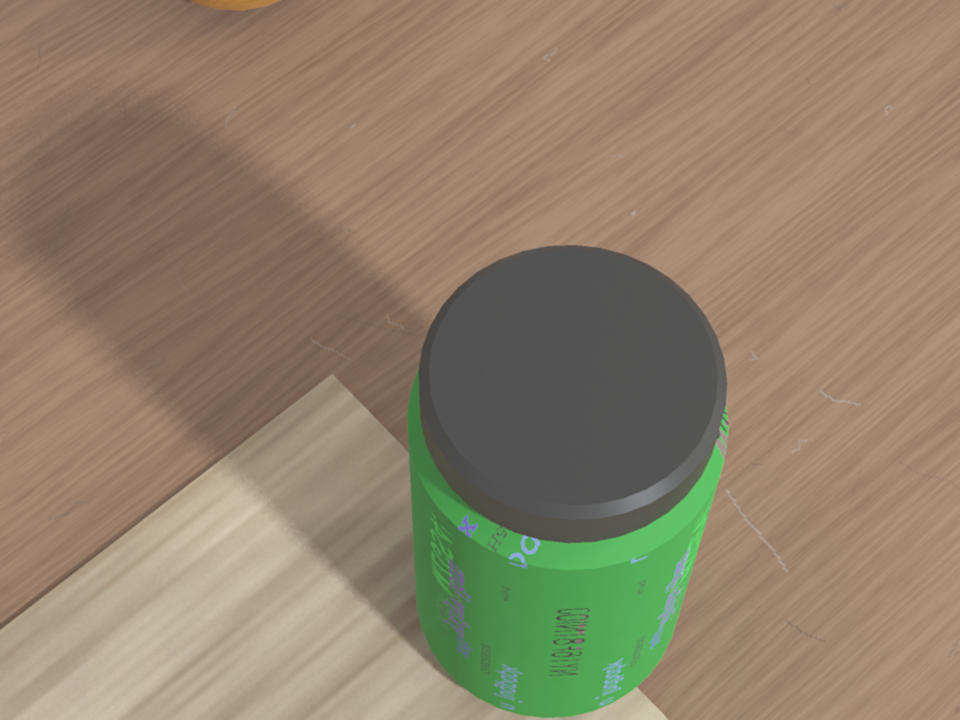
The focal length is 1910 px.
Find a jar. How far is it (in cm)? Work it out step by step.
Position in the image: (561, 475)
Edges: (411, 487), (719, 474)
Size in pixels = √((719 - 411)² + (487 - 474)²) = 308 px
Real size ≈ 6.0 cm
Depth = focal length × real size / size in pixels = 1910 × 6.0 / 308 = 37.2 cm
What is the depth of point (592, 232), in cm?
50.8
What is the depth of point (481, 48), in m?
0.536
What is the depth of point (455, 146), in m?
0.520
